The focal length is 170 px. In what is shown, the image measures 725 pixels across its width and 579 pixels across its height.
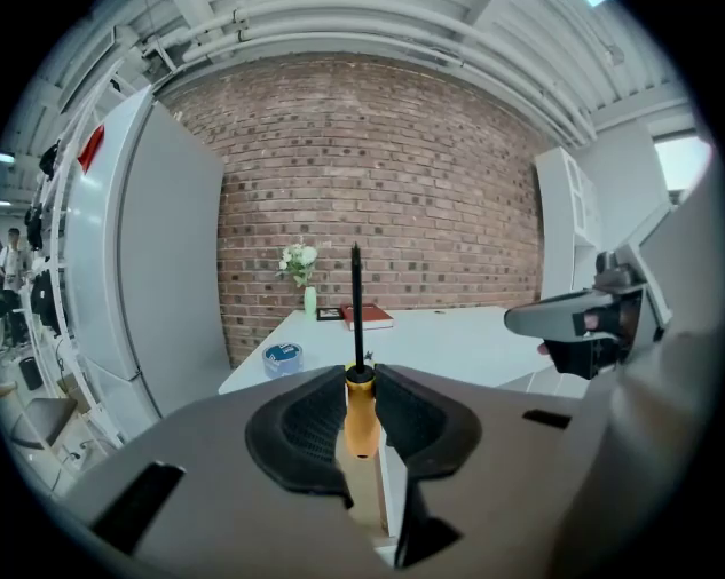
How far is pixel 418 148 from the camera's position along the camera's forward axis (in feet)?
2.511

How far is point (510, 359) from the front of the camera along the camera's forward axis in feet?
1.224

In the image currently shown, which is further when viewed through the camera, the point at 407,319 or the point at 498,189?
the point at 498,189

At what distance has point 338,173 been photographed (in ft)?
2.420

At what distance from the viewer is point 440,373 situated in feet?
1.140

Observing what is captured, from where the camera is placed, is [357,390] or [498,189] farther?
[498,189]

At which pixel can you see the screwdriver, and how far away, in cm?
(361, 405), 9.9 cm

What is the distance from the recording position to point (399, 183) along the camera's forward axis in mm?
787

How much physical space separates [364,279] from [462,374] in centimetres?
59.6

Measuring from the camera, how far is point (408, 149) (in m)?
0.760

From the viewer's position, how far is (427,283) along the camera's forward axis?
0.890 metres

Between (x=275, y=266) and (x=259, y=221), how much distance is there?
9.14 inches

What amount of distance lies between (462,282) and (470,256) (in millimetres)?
157

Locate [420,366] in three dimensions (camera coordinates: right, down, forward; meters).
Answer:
(0.138, 0.183, 0.379)

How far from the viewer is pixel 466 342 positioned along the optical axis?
49.7 centimetres

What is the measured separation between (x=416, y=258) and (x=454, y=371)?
622mm

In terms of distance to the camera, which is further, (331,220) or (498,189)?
(498,189)

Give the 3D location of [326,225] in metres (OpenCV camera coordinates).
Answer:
(-0.166, -0.299, 0.772)
